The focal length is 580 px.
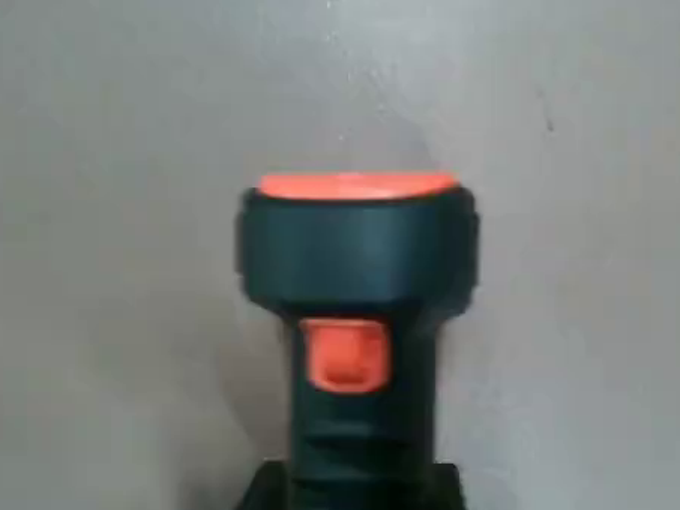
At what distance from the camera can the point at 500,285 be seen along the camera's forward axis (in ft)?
0.58

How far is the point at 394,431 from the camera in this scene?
0.384ft

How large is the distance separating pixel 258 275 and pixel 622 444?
138 millimetres

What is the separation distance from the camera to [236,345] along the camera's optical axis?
0.18m

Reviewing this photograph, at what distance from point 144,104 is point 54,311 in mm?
67

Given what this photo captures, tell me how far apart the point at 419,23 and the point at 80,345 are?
0.14 meters

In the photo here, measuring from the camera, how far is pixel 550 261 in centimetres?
17.5

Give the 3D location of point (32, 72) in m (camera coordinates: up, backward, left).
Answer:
(0.051, -0.176, 0.086)

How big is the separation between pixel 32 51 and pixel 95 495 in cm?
13.4

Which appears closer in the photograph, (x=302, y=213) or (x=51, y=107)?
(x=302, y=213)

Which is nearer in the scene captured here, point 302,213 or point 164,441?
point 302,213

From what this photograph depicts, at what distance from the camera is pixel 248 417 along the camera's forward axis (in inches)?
7.15

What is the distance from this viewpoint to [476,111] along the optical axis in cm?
17.2

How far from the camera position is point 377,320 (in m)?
0.11

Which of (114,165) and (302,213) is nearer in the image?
(302,213)

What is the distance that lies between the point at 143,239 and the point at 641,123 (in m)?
0.15

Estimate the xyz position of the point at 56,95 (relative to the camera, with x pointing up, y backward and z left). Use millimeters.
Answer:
(45, -176, 80)

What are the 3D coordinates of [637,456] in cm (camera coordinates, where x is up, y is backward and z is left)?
(-6.6, -17.9, -9.8)

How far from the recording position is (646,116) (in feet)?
0.56

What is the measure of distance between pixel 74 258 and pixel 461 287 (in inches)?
4.80

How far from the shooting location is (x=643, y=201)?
0.17 metres
